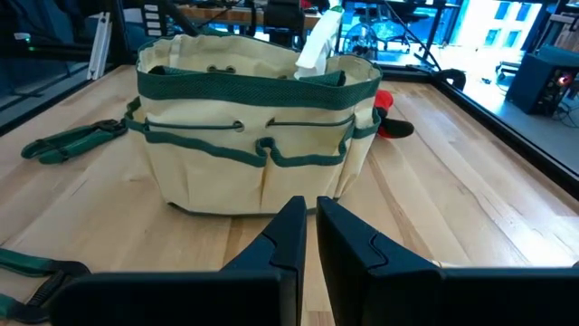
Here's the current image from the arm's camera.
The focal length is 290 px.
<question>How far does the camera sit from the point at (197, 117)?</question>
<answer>The camera is 20 centimeters from the point at (197, 117).</answer>
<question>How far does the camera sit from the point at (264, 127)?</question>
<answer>The camera is 21 centimeters from the point at (264, 127).</answer>
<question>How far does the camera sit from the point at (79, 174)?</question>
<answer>The camera is 32 centimeters from the point at (79, 174).</answer>
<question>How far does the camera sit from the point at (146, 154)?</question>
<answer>The camera is 23 centimeters from the point at (146, 154).</answer>
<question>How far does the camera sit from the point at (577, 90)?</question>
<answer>The camera is 272 centimeters from the point at (577, 90).</answer>
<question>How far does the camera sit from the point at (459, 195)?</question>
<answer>The camera is 34 centimeters from the point at (459, 195).</answer>
